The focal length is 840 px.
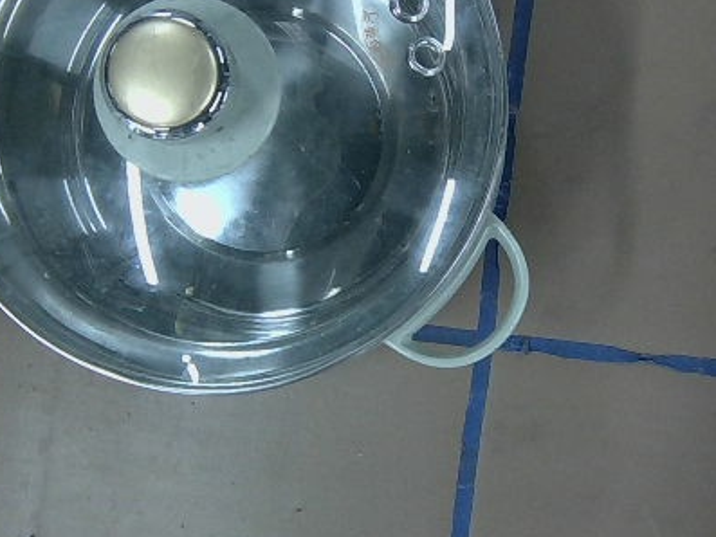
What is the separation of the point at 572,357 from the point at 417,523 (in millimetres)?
128

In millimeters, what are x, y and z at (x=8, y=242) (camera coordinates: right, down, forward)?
(-146, -11, 368)

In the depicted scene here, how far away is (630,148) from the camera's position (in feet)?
1.505

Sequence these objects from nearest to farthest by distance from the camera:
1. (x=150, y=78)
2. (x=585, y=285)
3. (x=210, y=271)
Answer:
(x=150, y=78)
(x=210, y=271)
(x=585, y=285)

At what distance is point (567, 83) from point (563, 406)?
182mm

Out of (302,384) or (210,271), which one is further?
(302,384)

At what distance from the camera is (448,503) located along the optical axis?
1.554 ft

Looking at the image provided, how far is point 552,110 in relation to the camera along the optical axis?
0.463 meters

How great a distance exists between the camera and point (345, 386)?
0.479 m

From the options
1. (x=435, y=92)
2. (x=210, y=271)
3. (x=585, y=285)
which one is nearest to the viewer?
(x=435, y=92)

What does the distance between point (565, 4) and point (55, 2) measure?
0.263m

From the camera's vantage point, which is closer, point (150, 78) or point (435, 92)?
point (150, 78)

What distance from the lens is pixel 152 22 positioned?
28.9 centimetres

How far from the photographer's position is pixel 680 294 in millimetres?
457

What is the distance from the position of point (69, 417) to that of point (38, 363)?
0.116ft

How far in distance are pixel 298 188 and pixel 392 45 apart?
3.44 inches

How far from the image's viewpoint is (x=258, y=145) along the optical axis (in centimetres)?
31.5

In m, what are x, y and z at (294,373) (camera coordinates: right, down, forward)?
(-0.025, 0.043, 0.345)

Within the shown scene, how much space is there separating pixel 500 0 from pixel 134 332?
267 mm

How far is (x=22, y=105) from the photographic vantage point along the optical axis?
38.7 centimetres

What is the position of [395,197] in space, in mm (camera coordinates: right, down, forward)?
(19, -36, 422)

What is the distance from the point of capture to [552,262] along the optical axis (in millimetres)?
465
